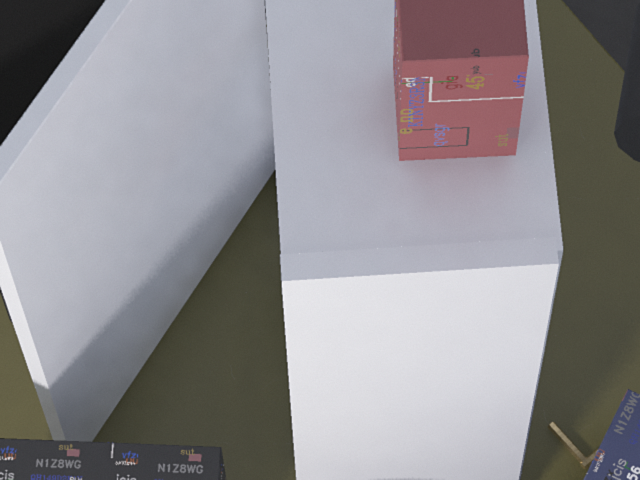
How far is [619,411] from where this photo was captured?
167.4cm

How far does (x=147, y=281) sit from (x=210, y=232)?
10.6 centimetres

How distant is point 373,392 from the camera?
5.454ft

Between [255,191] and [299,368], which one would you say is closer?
[299,368]

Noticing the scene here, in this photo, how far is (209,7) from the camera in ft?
5.57

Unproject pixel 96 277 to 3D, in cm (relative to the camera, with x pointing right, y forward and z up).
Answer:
(-15.5, 176.9, -2.6)

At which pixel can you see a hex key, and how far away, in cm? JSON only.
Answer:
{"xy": [572, 446], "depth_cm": 195.9}

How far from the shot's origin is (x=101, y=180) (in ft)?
5.49

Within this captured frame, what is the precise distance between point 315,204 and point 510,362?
205 millimetres

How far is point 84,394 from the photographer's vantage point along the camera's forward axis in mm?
1886

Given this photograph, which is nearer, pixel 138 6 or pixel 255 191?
pixel 138 6

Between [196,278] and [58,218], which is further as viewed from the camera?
[196,278]

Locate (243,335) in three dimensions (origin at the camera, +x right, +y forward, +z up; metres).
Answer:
(-0.060, 2.005, -0.075)

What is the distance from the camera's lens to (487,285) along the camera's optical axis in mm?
1504

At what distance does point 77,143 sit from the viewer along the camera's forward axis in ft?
5.23

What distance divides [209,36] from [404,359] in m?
0.28

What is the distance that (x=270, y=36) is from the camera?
1.54 m

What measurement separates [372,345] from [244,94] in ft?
1.15
